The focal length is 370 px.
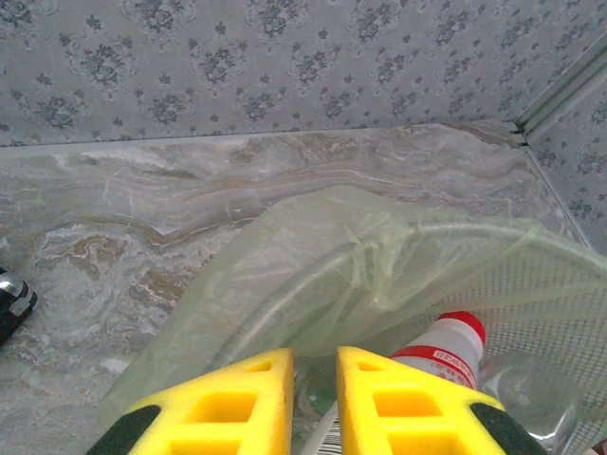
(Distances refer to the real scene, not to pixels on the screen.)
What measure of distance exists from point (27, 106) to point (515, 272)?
0.478 meters

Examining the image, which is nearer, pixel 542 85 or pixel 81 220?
pixel 81 220

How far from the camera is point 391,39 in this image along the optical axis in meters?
0.458

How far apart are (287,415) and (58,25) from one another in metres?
0.403

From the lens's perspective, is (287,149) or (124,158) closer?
(124,158)

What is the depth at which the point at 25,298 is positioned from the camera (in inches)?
12.35

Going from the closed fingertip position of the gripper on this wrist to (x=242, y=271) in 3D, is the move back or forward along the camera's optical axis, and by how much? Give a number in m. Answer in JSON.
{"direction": "forward", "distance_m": 0.020}

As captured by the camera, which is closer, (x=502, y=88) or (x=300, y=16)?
(x=300, y=16)

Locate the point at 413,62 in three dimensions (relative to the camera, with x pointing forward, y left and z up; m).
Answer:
(0.503, -0.143, 0.226)

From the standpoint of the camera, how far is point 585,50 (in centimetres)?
59.3

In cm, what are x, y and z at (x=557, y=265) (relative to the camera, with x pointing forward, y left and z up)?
(16.7, -11.3, -1.7)

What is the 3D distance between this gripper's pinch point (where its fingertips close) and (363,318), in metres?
0.069

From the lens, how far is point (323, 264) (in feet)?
0.401

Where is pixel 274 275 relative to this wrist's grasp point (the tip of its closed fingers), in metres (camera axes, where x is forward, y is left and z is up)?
(0.024, 0.012, 0.020)

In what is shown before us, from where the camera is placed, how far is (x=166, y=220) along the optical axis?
0.422 metres

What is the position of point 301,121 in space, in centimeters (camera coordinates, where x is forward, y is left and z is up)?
(54.5, 1.0, 15.6)

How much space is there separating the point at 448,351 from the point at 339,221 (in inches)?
3.55

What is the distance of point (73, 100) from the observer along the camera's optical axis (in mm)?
402

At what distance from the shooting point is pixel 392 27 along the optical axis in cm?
44.1

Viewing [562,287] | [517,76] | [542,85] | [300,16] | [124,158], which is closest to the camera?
[562,287]

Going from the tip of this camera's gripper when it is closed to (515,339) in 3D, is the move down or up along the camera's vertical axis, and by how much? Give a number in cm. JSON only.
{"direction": "down", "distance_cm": 2.9}

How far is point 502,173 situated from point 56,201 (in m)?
0.635

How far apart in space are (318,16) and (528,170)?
0.457 meters

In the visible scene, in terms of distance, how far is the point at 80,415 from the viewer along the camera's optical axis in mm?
319

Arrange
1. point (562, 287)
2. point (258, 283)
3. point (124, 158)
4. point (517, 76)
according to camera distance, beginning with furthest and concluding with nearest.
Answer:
point (517, 76)
point (124, 158)
point (562, 287)
point (258, 283)

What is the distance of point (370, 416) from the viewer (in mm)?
60

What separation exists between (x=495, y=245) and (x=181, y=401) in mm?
141
